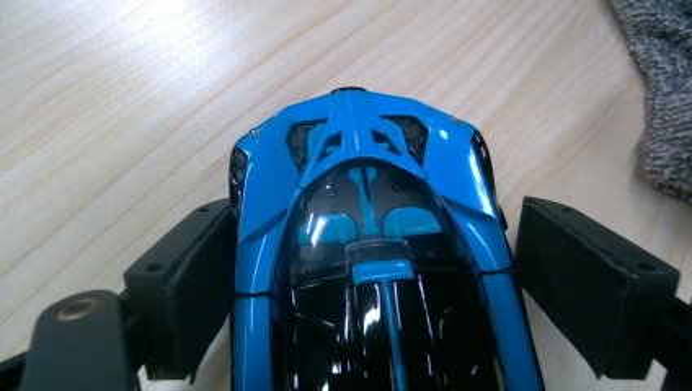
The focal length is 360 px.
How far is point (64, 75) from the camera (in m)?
0.130
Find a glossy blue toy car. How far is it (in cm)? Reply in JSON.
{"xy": [377, 305], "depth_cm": 6.9}
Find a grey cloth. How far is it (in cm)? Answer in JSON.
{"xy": [655, 20], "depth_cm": 14.1}
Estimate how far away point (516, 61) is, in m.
0.139
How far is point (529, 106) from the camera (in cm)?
12.9
